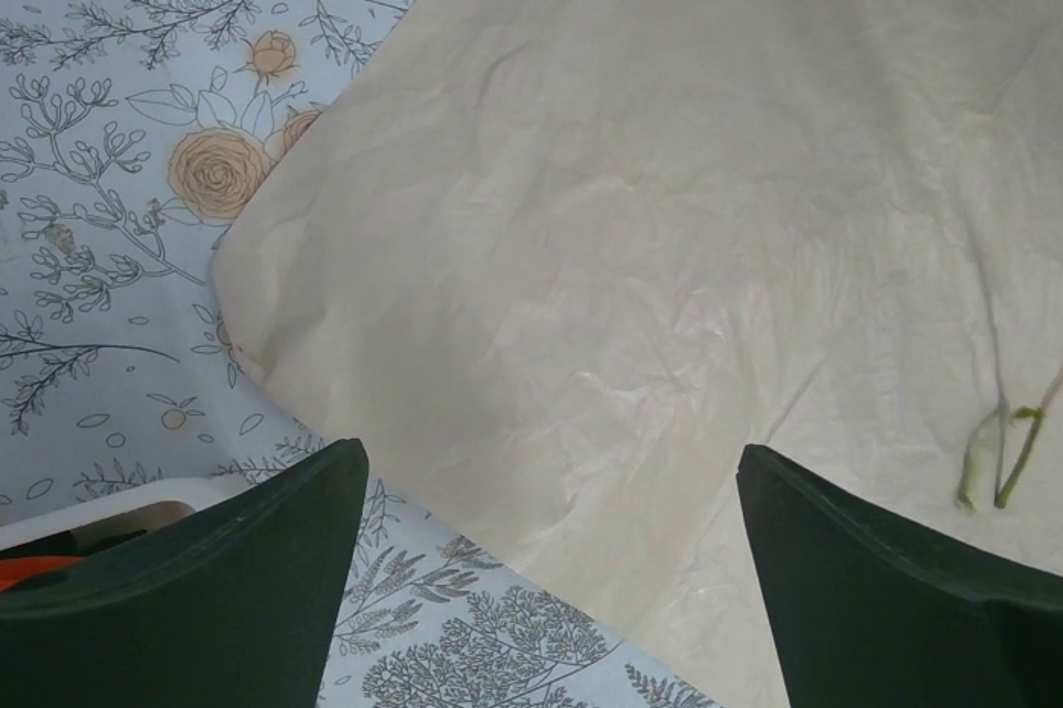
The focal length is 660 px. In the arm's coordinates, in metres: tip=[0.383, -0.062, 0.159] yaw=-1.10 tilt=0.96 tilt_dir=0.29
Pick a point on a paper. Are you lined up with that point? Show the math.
Paper: pixel (608, 250)
Going straight down, the gripper lands at: (477, 437)
Gap right in the picture ≈ 0.059 m
Gap up in the picture ≈ 0.088 m
Picture right, in the arm's axes = (cos(yaw), sin(yaw)) = (cos(-1.10), sin(-1.10)) = (0.454, -0.891)
Picture up, in the arm's axes = (-sin(yaw), cos(yaw)) = (0.891, 0.454)
Move = gap right * picture right + gap up * picture up = 0.059 * (0.454, -0.891) + 0.088 * (0.891, 0.454) = (0.105, -0.013) m
Target = tip + move = (0.383, -0.062) + (0.105, -0.013) = (0.488, -0.075) m
Distance to move = sqrt(0.105^2 + (-0.013)^2) = 0.106 m
Lined up (within 0.02 m)? 0.106 >= 0.02, so no
